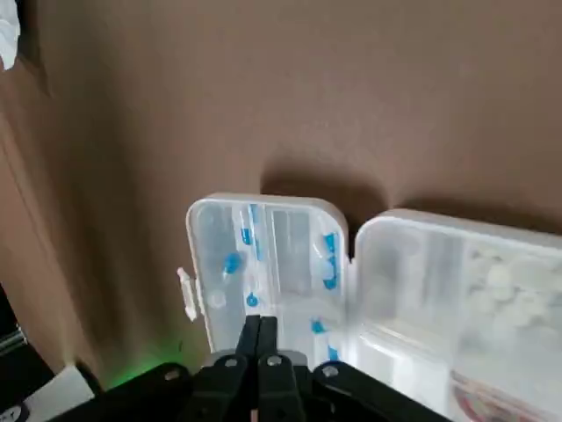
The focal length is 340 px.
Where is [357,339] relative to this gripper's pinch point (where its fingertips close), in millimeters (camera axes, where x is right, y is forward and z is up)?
(42, -7, -1)

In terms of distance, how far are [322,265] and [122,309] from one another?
0.320m

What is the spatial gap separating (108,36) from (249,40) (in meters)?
0.127

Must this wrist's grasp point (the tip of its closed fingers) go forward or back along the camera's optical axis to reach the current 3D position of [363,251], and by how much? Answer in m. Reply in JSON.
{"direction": "back", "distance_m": 0.023}

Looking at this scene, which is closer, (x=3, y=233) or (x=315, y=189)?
(x=315, y=189)

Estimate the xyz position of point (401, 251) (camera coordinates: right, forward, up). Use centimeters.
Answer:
(4.3, 12.3, -1.4)

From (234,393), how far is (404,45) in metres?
0.121

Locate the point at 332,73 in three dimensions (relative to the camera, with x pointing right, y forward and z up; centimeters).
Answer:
(2.0, 13.3, 5.5)

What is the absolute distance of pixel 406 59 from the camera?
0.377 ft

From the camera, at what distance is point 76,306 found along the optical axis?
51.4 centimetres

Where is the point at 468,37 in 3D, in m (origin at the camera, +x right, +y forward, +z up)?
(0.056, 0.102, 0.053)

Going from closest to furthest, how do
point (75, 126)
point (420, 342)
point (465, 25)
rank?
point (465, 25) → point (420, 342) → point (75, 126)

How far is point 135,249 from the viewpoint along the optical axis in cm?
30.6

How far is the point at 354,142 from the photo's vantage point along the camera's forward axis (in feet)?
0.450

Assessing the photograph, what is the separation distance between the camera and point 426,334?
0.128 meters

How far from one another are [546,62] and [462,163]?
0.035 m

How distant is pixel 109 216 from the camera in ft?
1.050

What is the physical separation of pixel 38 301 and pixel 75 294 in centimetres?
30.5

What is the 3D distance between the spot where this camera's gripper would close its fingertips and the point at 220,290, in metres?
0.037

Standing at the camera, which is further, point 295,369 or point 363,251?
point 363,251

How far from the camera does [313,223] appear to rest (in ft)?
0.479

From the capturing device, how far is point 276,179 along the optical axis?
171mm

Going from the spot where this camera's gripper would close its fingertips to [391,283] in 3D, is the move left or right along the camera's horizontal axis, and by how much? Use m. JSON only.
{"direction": "right", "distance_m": 0.050}

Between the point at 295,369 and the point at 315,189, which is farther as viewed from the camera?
the point at 315,189

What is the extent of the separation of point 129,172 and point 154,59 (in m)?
0.099

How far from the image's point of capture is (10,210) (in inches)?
22.97

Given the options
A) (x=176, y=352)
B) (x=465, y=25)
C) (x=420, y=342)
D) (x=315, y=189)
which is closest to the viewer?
(x=465, y=25)
